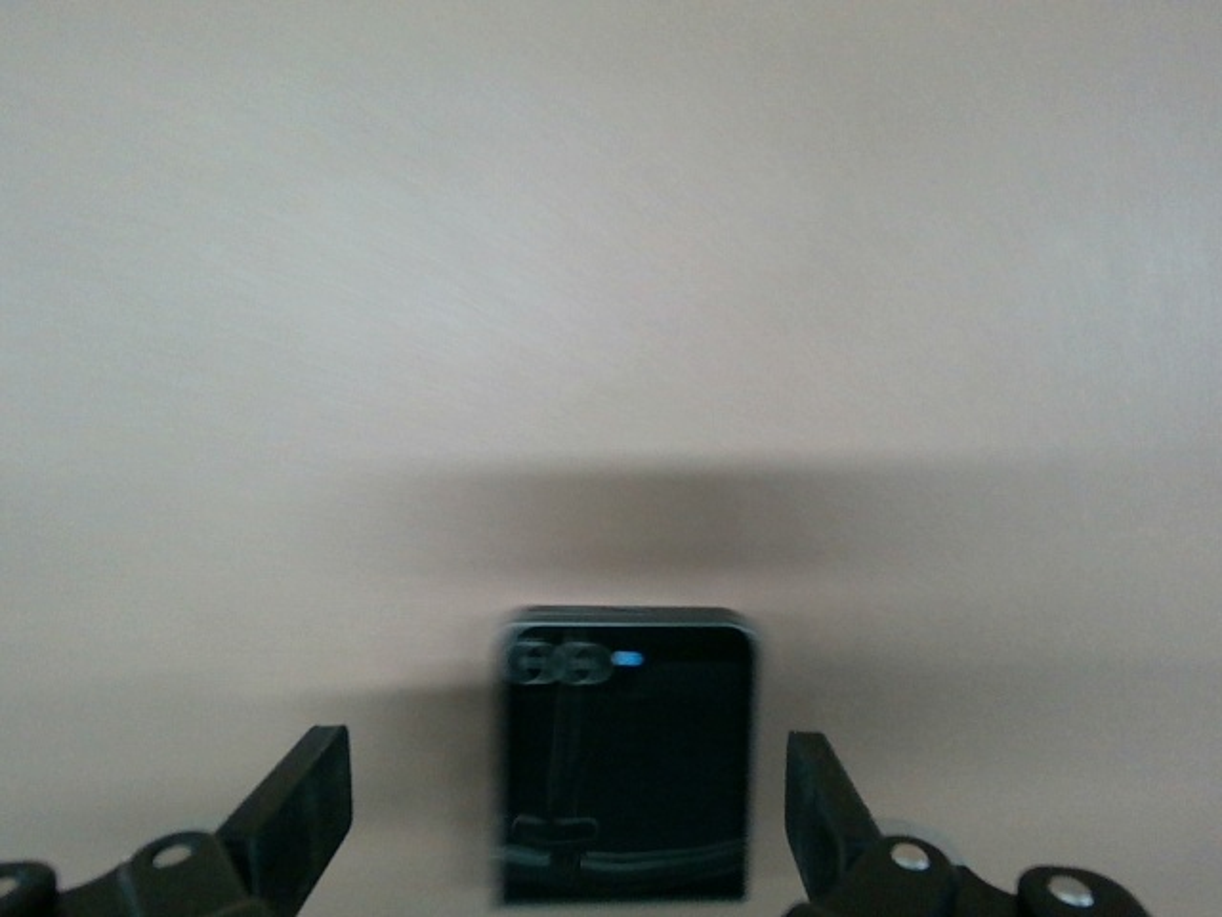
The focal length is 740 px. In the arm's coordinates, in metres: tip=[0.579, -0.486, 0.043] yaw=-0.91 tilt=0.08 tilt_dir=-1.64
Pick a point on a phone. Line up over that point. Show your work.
Phone: at (625, 702)
Spot straight below the gripper: (570, 688)
Offset right in the picture ~ 0.014 m
Offset up in the picture ~ -0.005 m
Picture right, in the arm's axes = (cos(yaw), sin(yaw)) = (cos(-0.91), sin(-0.91)) = (0.614, -0.790)
Picture up, in the arm's axes = (-sin(yaw), cos(yaw)) = (0.790, 0.614)
Move = offset right * picture right + offset up * picture up = 0.014 * (0.614, -0.790) + (-0.005) * (0.790, 0.614) = (0.005, -0.014) m
Goal = tip + move = (0.579, -0.486) + (0.005, -0.014) = (0.584, -0.500) m
Distance to move = sqrt(0.005**2 + (-0.014)**2) = 0.015 m
Already lined up (within 0.02 m)? 0.015 < 0.02, so yes
